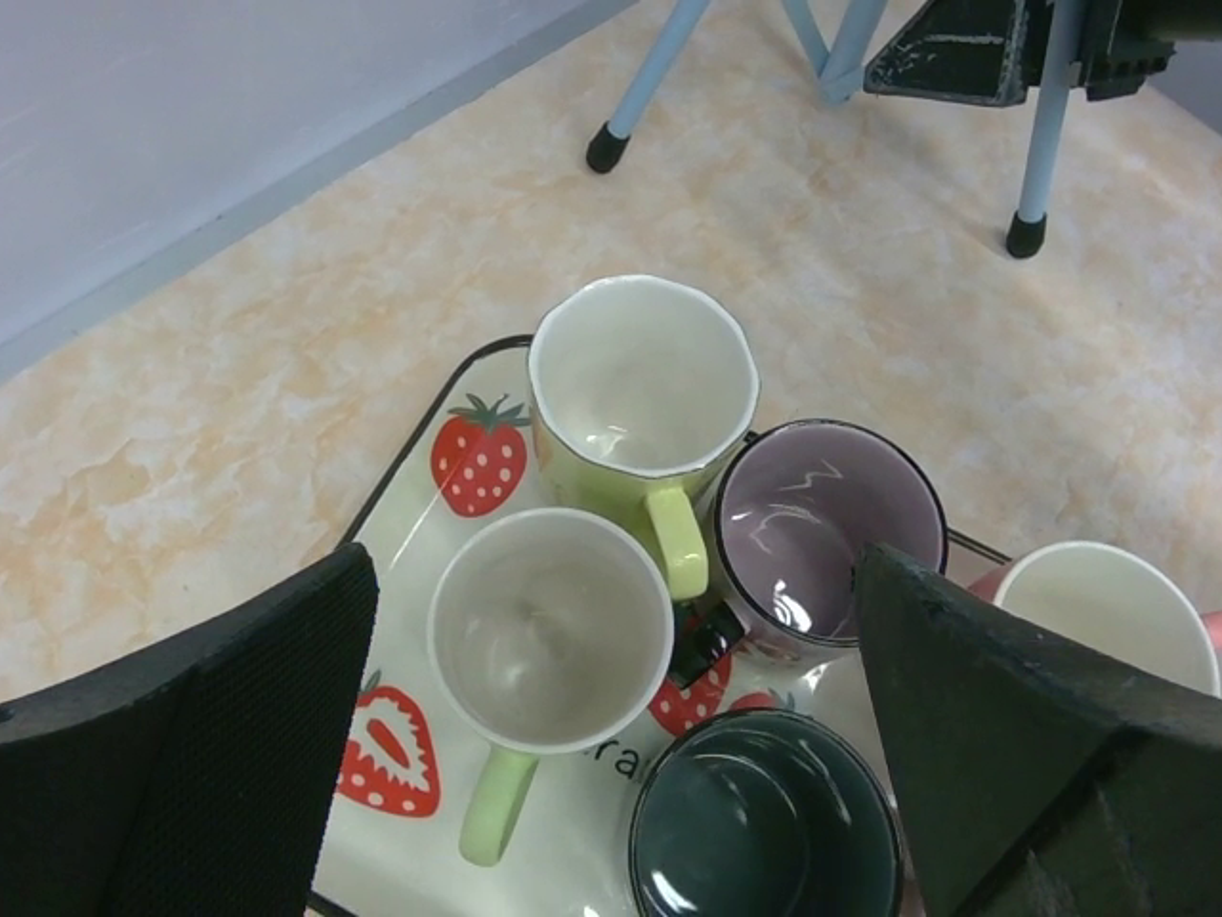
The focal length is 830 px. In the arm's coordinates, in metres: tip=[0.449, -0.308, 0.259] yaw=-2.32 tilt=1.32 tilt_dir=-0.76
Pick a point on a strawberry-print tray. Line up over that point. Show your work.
Strawberry-print tray: pixel (394, 870)
Spot straight below the gripper: (590, 704)
Error right in the picture ~ -0.076 m
Error up in the picture ~ -0.053 m
Picture right, in the arm's axes = (cos(yaw), sin(yaw)) = (cos(-2.32), sin(-2.32)) = (-0.681, -0.732)
Picture up, in the arm's axes = (-sin(yaw), cos(yaw)) = (0.732, -0.681)
Move = error right * picture right + error up * picture up = -0.076 * (-0.681, -0.732) + (-0.053) * (0.732, -0.681) = (0.013, 0.092) m
New position = tip + move = (0.449, -0.308) + (0.013, 0.092) = (0.462, -0.216) m
Distance to move = sqrt(0.013**2 + 0.092**2) = 0.093 m
Lined up already (within 0.02 m)? 0.093 >= 0.02, so no
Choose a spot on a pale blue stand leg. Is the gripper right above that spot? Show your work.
Pale blue stand leg: pixel (1030, 224)
Spot straight below the gripper: (590, 704)
Error right in the picture ~ 0.240 m
Error up in the picture ~ 0.267 m
Picture right, in the arm's axes = (cos(yaw), sin(yaw)) = (cos(-2.32), sin(-2.32)) = (-0.681, -0.732)
Picture up, in the arm's axes = (-sin(yaw), cos(yaw)) = (0.732, -0.681)
Move = error right * picture right + error up * picture up = 0.240 * (-0.681, -0.732) + 0.267 * (0.732, -0.681) = (0.032, -0.358) m
New position = tip + move = (0.449, -0.308) + (0.032, -0.358) = (0.481, -0.666) m
Distance to move = sqrt(0.032**2 + (-0.358)**2) = 0.359 m
Lined up (within 0.02 m)? 0.359 >= 0.02, so no
